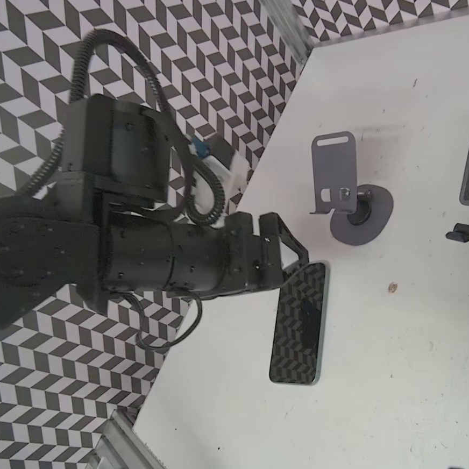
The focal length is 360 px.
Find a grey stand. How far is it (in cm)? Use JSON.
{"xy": [334, 155], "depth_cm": 39.2}
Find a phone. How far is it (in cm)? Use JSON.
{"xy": [295, 366], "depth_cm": 43.2}
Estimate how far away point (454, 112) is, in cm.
43.0
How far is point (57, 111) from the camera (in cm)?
45.1
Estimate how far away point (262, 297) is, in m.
0.508
